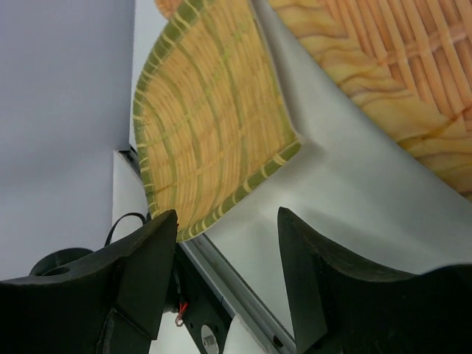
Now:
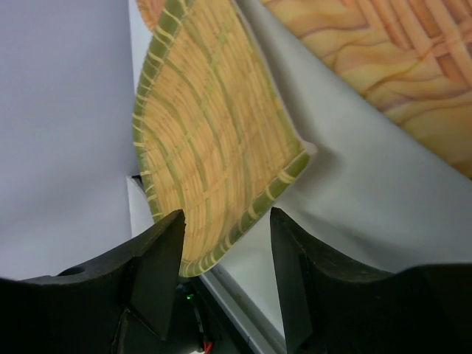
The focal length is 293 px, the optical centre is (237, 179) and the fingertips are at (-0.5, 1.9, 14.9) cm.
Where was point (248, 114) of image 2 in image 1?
[252, 105]
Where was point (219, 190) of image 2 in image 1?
[213, 168]
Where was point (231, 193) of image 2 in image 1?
[225, 171]
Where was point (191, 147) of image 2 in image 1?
[189, 127]
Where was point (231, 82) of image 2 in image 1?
[239, 75]
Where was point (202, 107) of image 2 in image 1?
[206, 92]
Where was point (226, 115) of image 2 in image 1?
[230, 102]
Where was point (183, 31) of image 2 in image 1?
[200, 22]
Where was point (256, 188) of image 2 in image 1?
[251, 167]
